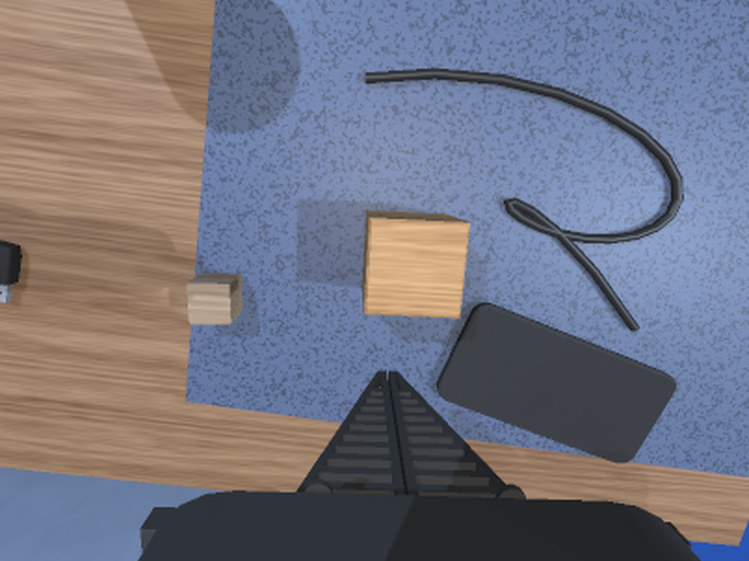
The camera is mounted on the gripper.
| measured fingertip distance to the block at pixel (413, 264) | 6.2cm |
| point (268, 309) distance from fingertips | 11.8cm |
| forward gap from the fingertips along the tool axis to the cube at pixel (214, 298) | 7.3cm |
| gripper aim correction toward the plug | left: 21.7cm / up: 2.1cm |
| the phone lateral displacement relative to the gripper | right: 11.1cm |
